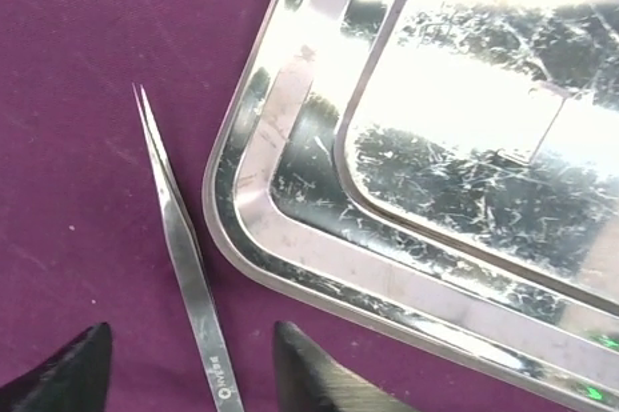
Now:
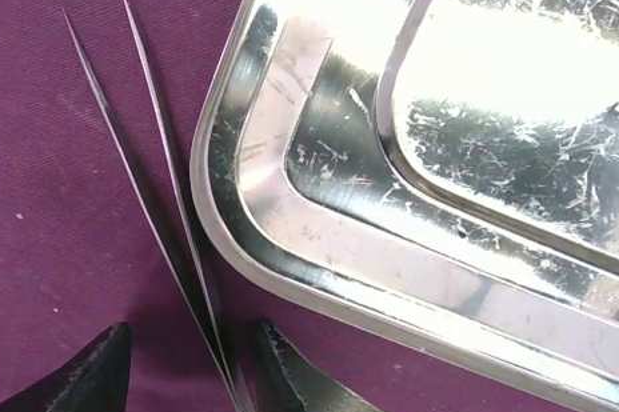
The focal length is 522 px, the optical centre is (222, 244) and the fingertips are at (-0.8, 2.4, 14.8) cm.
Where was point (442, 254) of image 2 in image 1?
[385, 256]
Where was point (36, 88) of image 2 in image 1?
[90, 134]
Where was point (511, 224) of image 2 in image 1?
[434, 235]
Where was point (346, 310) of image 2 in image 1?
[315, 298]
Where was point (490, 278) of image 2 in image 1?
[421, 275]
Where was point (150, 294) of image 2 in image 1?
[166, 288]
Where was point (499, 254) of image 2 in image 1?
[427, 257]
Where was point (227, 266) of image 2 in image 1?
[227, 264]
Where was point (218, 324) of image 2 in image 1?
[219, 311]
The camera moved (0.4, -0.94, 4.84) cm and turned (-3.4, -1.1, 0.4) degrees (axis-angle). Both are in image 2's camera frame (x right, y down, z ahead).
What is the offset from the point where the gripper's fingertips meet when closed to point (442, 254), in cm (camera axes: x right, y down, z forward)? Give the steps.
Match in image 1: (385, 256)
Lens distortion: small
Without the rotation = (385, 256) rotated by (3.4, 1.1, -0.4) degrees = (396, 224)
Disparity in x = 396 - 442 = -46 px
Pixels from centre = 396 - 222 = 174 px
Depth = (focal length * move right - pixels from centre * move ahead) / disparity = (522 * 0.4 - 174 * 4.84) / (-46) = (208.8 - 842.16) / (-46) = -633.36 / (-46) = 13.8 cm
Right of the camera = (x - centre x) * depth / focal length = (442 - 222) * 13.8 / 522 = 5.8 cm
Down from the camera = (y - centre y) * depth / focal length = (254 - 244) * 13.8 / 522 = 0.3 cm
Offset = (right, down, depth) - fingertips = (5.8, 0.3, 13.8) - (-0.8, 2.4, 14.8) = (6.6, -2.1, -1.0) cm
If I closed now, would that point be between the fingertips? no
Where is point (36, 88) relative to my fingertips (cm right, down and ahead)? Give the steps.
Match in image 1: (90, 134)
Lens distortion: small
Without the rotation = (90, 134) rotated by (3.4, 1.1, -0.4) degrees = (98, 103)
Disparity in x = 98 - 36 = 62 px
Pixels from centre = 98 - 222 = -124 px
Depth = (focal length * move right - pixels from centre * move ahead) / disparity = (522 * 0.4 - (-124) * 4.84) / 62 = (208.8 - (-600.16)) / 62 = 808.96 / 62 = 13.0 cm
Right of the camera = (x - centre x) * depth / focal length = (36 - 222) * 13.0 / 522 = -4.6 cm
Down from the camera = (y - centre y) * depth / focal length = (88 - 244) * 13.0 / 522 = -3.9 cm
Offset = (right, down, depth) - fingertips = (-4.6, -3.9, 13.0) - (-0.8, 2.4, 14.8) = (-3.8, -6.3, -1.8) cm
If I closed now, would that point be between the fingertips? no
